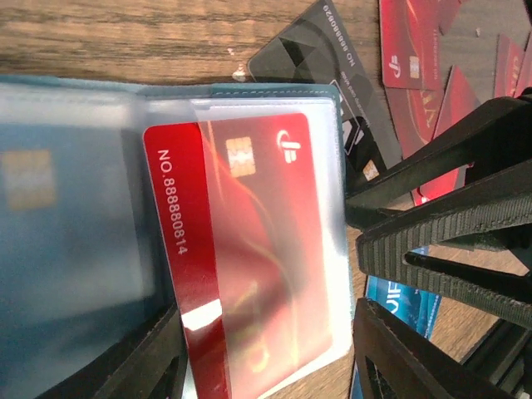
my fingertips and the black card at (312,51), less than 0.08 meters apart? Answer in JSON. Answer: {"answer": false}
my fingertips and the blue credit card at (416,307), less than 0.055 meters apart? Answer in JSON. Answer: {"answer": false}
